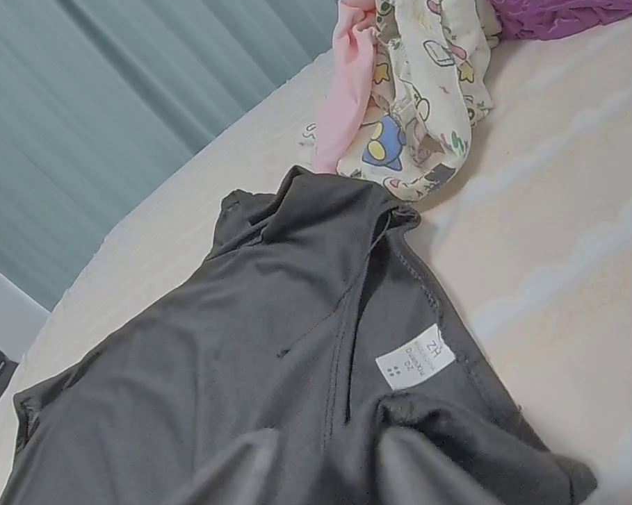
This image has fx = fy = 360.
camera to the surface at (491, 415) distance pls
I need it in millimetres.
Close to 118 millimetres.

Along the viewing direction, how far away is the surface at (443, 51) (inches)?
Approximately 8.7 inches.

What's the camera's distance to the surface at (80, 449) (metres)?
The depth is 0.287 metres.

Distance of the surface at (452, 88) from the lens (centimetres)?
Maybe 21.1 centimetres.

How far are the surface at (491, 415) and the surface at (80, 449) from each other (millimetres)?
363 millimetres or so.

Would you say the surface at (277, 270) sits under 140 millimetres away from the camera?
No.

